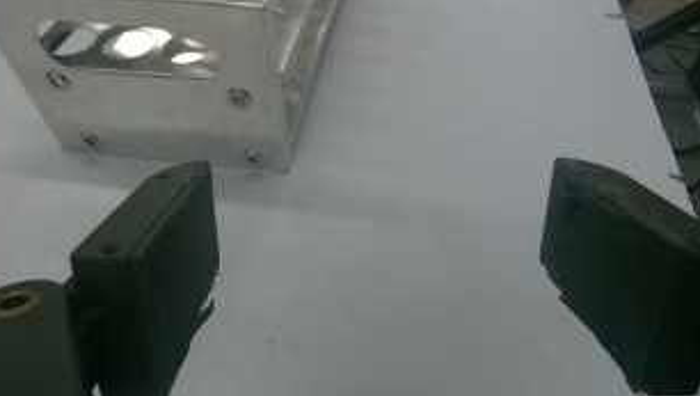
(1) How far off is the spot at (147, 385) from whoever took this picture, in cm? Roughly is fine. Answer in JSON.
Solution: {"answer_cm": 7}
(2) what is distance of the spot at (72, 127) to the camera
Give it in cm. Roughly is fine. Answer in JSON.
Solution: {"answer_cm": 20}
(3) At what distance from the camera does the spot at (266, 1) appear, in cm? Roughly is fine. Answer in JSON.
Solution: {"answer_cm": 15}
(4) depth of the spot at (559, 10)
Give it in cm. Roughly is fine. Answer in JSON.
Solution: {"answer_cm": 28}
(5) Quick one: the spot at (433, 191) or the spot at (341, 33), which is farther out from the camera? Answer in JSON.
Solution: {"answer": "spot at (341, 33)"}
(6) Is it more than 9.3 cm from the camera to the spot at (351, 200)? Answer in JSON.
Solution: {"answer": true}
